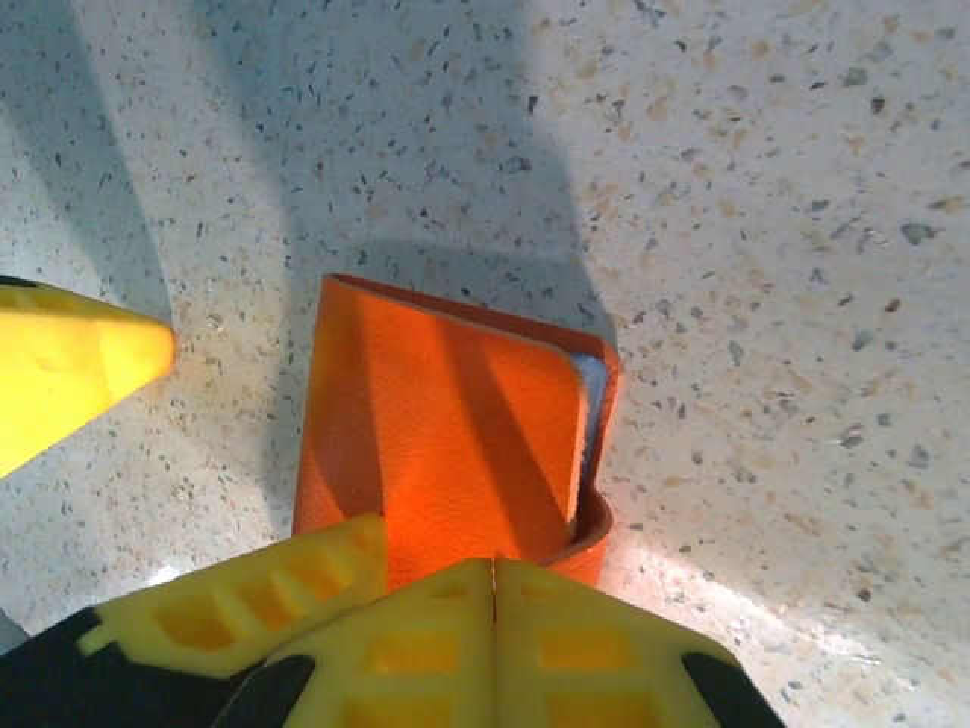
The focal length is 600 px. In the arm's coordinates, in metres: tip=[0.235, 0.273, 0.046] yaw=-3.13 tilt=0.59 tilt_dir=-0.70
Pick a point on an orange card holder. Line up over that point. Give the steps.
Orange card holder: pixel (456, 420)
Where the gripper would land: (542, 548)
Offset right in the picture ≈ -0.018 m
Offset up in the picture ≈ 0.023 m
Picture right, in the arm's axes = (cos(yaw), sin(yaw)) = (cos(-3.13), sin(-3.13)) = (-1.000, -0.012)
Picture up, in the arm's axes = (-sin(yaw), cos(yaw)) = (0.012, -1.000)
Move = offset right × picture right + offset up × picture up = -0.018 × (-1.000, -0.012) + 0.023 × (0.012, -1.000) = (0.018, -0.023) m
New position = tip + move = (0.235, 0.273) + (0.018, -0.023) = (0.253, 0.250) m
Length of the move = √(0.018² + (-0.023)²) = 0.029 m
Lined up before moving (within 0.02 m)? 0.029 ≥ 0.02, so no
